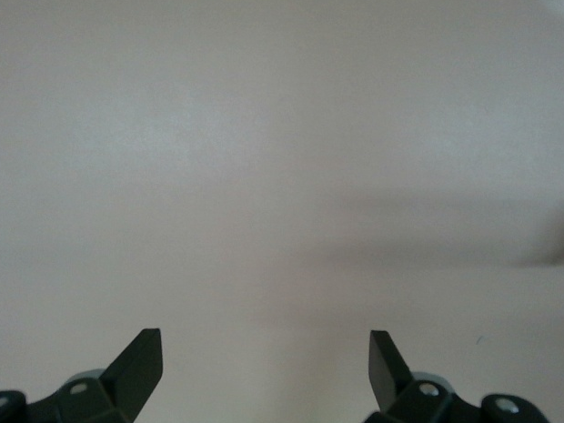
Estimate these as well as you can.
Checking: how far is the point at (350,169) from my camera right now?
Around 60.0 cm.

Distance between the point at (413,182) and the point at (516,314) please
My estimate is 31.9 cm.

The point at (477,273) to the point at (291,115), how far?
43.4 cm or so.

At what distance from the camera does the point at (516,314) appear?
Somewhere near 63.7 cm.

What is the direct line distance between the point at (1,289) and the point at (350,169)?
Roughly 65.7 cm in a straight line.

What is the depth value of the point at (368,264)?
Approximately 62.4 cm.

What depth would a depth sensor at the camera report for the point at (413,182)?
Roughly 60.3 cm.

